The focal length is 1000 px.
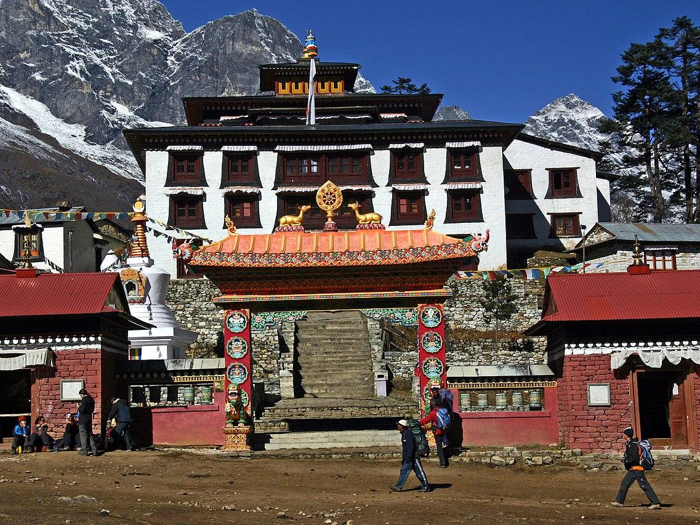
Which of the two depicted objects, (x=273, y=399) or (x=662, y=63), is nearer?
(x=273, y=399)

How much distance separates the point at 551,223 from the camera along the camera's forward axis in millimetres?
60776

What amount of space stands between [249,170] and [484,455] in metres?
35.9

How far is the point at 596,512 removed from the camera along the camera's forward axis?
670 inches

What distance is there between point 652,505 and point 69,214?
3798 centimetres

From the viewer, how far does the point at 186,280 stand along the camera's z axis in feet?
154

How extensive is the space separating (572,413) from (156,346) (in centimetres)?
1396

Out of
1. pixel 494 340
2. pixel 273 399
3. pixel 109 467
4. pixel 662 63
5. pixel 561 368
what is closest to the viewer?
pixel 109 467

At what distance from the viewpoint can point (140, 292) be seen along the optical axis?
32.5 metres

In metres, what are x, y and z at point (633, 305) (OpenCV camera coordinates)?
(6.82, 1.04, 24.10)

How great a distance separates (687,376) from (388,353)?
50.8 ft

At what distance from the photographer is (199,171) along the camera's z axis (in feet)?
184

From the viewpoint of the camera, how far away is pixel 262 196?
5624 centimetres

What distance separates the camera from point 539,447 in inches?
951

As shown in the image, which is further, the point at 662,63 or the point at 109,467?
the point at 662,63

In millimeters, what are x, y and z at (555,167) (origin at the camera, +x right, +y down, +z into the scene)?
(12636, -5883, 61749)

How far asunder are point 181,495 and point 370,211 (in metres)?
39.7

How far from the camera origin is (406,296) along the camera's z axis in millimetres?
24577

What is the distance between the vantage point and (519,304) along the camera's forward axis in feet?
153

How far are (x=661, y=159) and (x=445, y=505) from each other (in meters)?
55.3

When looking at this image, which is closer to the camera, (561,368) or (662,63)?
(561,368)

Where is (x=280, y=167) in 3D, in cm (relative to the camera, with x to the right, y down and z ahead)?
(-393, -536, 5643)

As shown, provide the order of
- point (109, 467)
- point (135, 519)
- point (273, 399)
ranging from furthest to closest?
point (273, 399)
point (109, 467)
point (135, 519)
